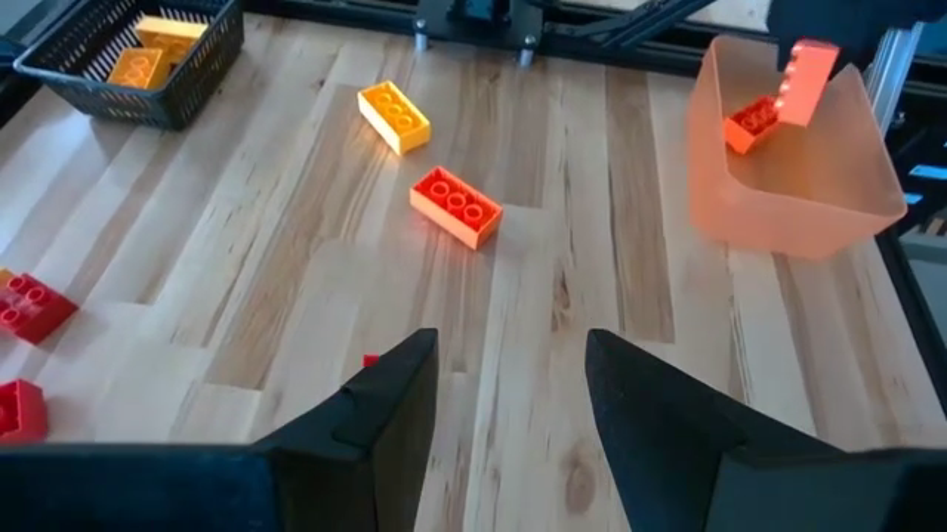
- With a horizontal ruler's zero at the left edge of the photo, which has the larger reading, the orange block at (449,200) or the red block at (24,429)?
- The orange block.
- After rotating the image a quarter turn to the left, would the orange block at (449,200) sit below or above the red block at (24,429)?
- Above.
- Which has less clearance from the photo's bottom edge, the orange block at (449,200) or the red block at (24,429)?
- The red block.
